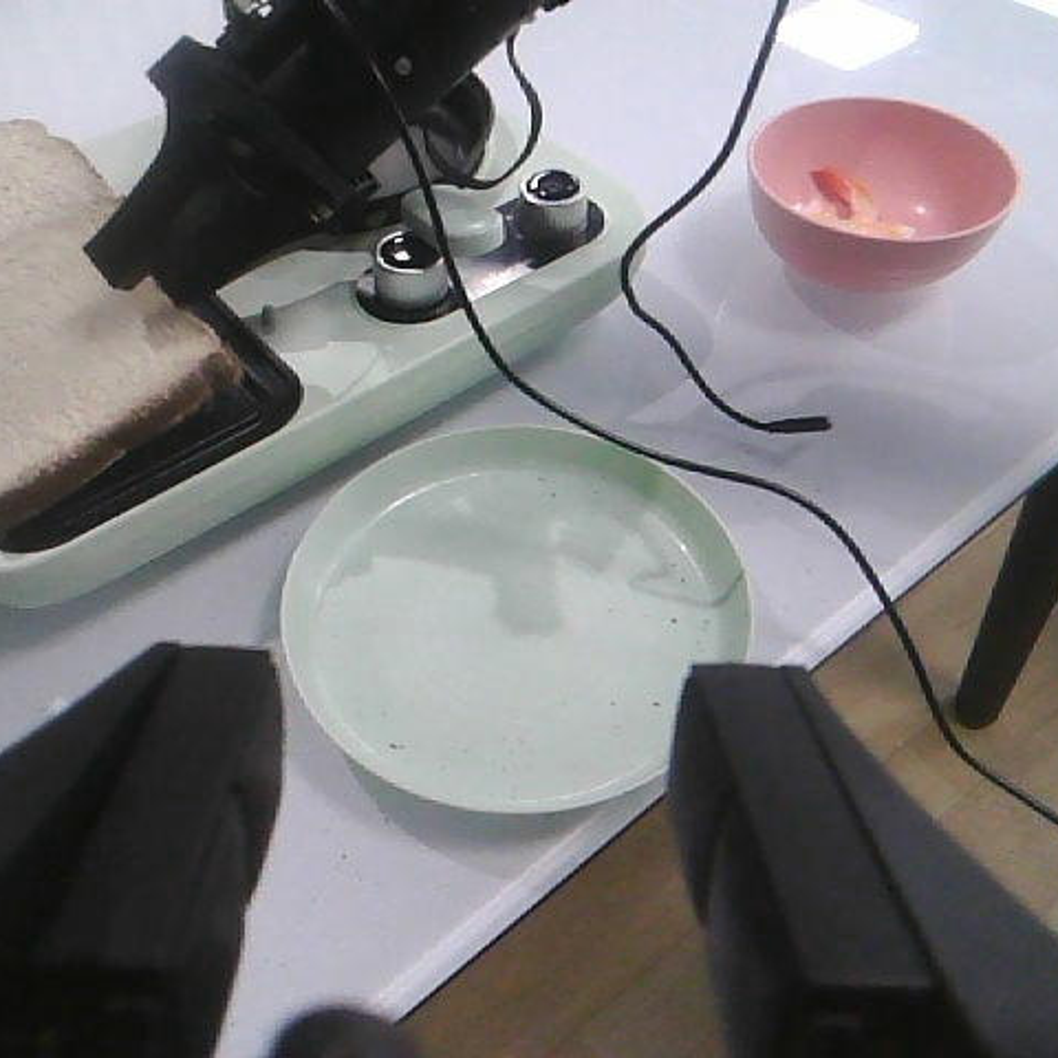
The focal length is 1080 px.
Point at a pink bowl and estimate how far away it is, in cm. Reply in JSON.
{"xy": [937, 175], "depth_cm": 59.5}
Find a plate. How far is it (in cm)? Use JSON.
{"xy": [508, 596], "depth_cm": 44.8}
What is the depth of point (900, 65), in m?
0.743
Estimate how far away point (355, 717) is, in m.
0.410
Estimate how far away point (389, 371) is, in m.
0.463
